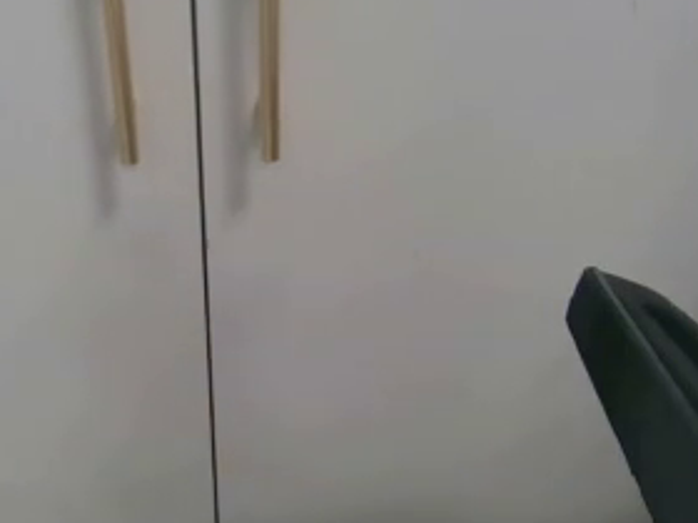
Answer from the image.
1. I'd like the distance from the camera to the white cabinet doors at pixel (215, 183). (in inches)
That's 19.3 in.
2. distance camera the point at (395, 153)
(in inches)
That's 19.7 in.
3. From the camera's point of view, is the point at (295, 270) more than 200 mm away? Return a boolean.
True
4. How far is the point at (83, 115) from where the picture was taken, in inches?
The point at (83, 115) sits about 17.9 in away.
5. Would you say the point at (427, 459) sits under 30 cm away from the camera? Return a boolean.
False
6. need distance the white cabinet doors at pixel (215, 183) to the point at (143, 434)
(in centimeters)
Roughly 20.9 cm in a straight line.
